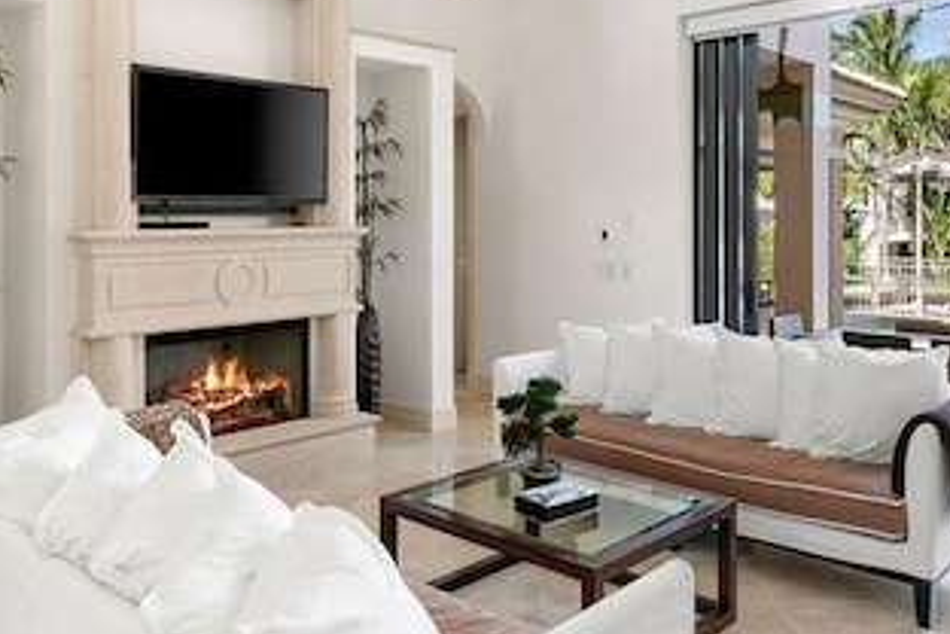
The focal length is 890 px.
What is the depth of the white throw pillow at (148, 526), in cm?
178.1
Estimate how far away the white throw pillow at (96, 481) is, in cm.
195.7
